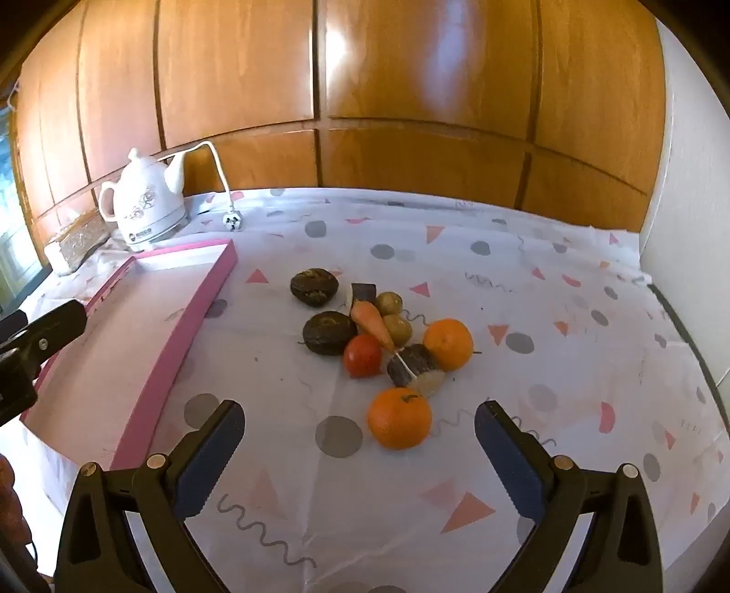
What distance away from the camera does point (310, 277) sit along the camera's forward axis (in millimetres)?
267

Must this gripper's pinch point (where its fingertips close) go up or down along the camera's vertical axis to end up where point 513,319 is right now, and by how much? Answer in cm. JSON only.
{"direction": "up", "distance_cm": 3.5}

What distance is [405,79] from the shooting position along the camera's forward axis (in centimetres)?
33.6

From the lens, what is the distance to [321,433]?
171mm

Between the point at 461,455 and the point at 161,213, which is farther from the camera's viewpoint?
the point at 161,213

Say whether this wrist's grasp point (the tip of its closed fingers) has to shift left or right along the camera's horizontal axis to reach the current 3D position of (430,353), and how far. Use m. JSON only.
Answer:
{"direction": "right", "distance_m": 0.048}

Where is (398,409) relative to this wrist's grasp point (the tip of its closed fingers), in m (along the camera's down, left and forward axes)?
(0.015, -0.022, 0.023)

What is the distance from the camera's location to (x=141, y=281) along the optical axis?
30.6 centimetres

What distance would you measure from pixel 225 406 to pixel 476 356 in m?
0.20

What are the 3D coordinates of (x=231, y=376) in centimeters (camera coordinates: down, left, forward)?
(4.6, 10.0, 20.1)

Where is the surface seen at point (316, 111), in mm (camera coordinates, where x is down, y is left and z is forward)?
(-367, 76, 396)

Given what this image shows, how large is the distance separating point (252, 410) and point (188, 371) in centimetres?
7.3

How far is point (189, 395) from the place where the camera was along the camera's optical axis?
183 millimetres

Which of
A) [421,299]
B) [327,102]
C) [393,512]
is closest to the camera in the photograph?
[393,512]

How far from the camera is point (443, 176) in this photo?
1.468ft

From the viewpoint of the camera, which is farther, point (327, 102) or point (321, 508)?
point (327, 102)

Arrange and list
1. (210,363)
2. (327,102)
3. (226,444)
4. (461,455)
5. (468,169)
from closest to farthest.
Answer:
(226,444), (461,455), (210,363), (327,102), (468,169)

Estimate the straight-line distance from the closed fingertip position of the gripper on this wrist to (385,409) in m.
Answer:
0.03

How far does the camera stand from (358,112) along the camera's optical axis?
1.280ft

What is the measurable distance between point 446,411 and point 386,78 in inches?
19.35

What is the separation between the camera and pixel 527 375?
0.679 ft

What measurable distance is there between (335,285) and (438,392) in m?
0.14

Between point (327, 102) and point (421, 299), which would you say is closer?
point (421, 299)

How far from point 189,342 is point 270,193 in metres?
0.36

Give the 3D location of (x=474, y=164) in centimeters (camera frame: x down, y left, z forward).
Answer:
(-27.8, -20.9, 42.1)

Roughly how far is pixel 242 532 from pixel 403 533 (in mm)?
91

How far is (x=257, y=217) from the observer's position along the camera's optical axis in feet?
1.46
